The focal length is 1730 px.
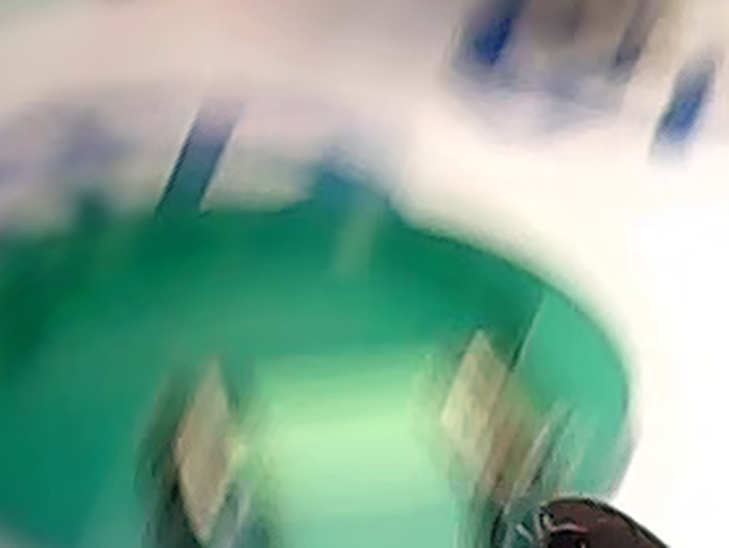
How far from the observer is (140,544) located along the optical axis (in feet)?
0.72

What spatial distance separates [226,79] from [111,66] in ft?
0.09

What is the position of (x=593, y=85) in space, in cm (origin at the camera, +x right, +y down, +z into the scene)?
(4.8, -4.0, 36.1)

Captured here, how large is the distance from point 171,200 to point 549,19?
10.1 centimetres

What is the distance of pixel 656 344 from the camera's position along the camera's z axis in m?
0.28

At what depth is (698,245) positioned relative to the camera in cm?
30.8

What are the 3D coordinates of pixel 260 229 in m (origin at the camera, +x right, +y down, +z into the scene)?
(-0.018, -0.008, 0.293)

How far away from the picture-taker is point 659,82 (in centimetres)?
34.6

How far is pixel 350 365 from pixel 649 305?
56 mm

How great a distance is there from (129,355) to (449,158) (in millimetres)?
96

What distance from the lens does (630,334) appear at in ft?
0.92

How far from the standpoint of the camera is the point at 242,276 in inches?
11.27

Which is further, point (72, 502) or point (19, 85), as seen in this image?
point (19, 85)

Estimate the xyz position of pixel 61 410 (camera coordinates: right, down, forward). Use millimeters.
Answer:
(-43, 20, 247)

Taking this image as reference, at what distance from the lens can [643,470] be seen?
0.809 ft

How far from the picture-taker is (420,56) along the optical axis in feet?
1.26

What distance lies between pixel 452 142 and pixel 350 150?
0.83 inches

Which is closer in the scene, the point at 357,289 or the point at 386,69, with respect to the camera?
the point at 357,289

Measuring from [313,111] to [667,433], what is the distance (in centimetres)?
12.8

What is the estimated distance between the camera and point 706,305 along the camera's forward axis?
0.949 feet

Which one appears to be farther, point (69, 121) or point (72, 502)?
point (69, 121)
